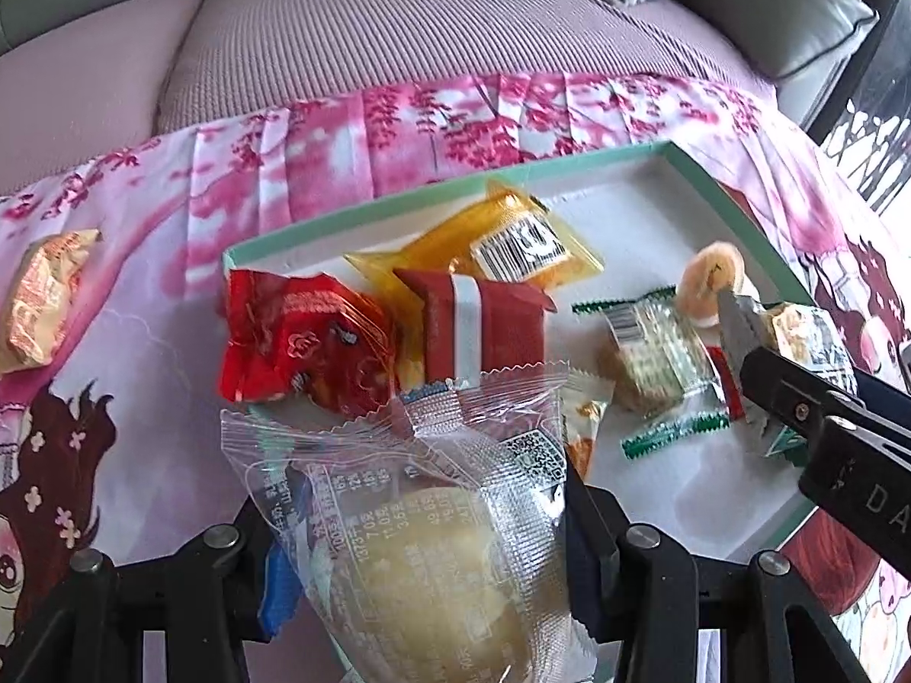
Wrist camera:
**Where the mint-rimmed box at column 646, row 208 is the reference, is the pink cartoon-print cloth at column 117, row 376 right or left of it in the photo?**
left

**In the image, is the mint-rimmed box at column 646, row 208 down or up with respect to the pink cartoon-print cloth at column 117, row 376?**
up

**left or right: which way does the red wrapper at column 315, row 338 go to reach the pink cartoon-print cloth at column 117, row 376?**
left

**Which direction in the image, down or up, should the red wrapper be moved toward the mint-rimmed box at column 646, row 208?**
up

